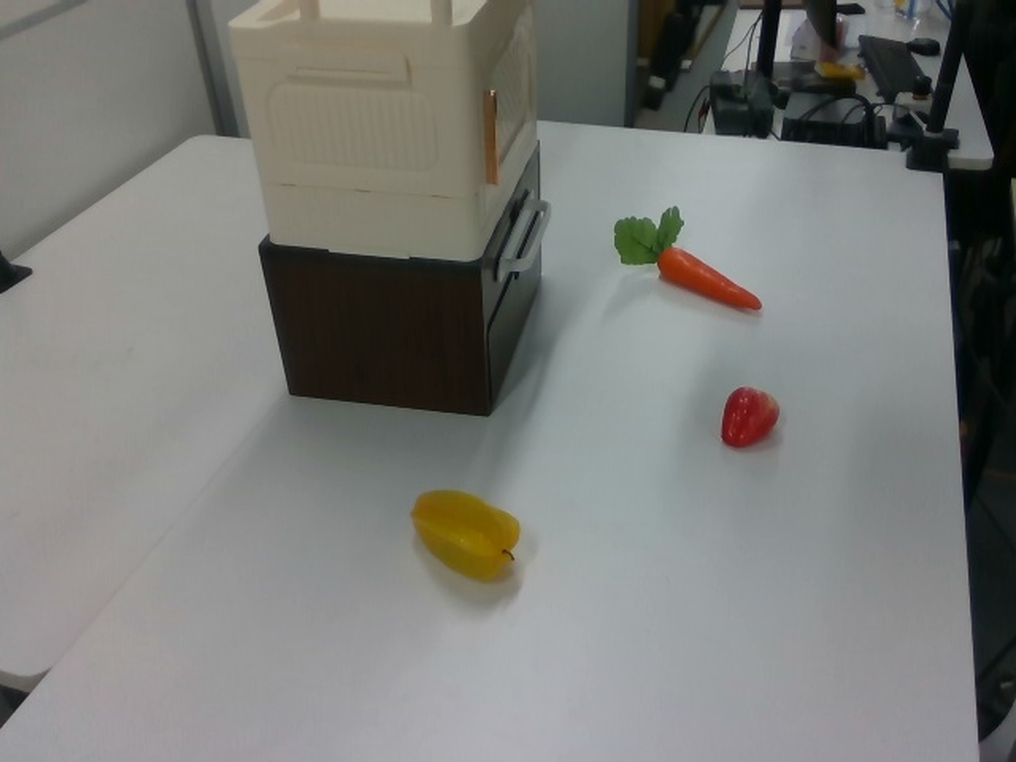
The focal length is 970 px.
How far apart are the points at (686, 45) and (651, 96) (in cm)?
6.4
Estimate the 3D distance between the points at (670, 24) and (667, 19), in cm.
0.6
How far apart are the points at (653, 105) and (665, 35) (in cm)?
8.3
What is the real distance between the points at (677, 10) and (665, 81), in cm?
7.4
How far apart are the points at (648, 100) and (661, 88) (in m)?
0.02
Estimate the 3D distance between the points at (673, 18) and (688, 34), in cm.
4.8
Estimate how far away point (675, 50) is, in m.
1.02
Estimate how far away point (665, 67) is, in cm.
103.3
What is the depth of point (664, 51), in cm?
105.5
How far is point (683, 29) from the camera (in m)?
1.01
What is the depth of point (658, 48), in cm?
102.7
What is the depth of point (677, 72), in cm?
114.5
